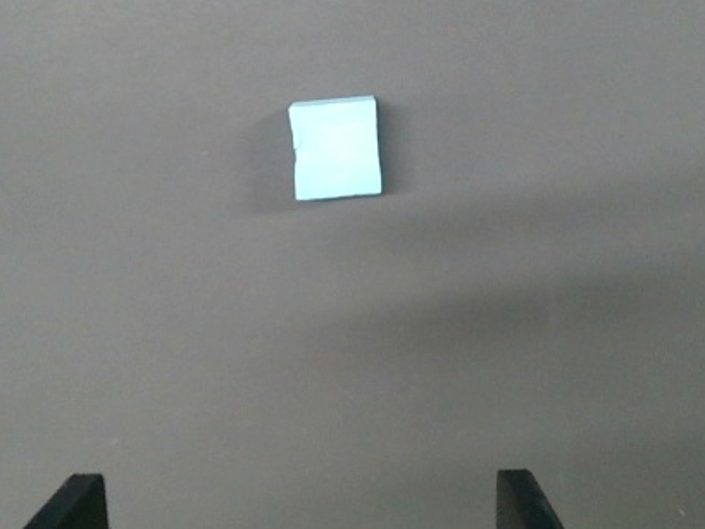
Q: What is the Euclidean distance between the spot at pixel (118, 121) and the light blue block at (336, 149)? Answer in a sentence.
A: The distance separating the spot at pixel (118, 121) and the light blue block at (336, 149) is roughly 17.2 centimeters.
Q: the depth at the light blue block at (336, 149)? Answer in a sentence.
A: The light blue block at (336, 149) lies at roughly 45.4 centimeters from the camera.
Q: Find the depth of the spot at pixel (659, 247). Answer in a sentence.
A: The camera is separated from the spot at pixel (659, 247) by 52.7 centimeters.
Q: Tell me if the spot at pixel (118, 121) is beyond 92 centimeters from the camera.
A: no
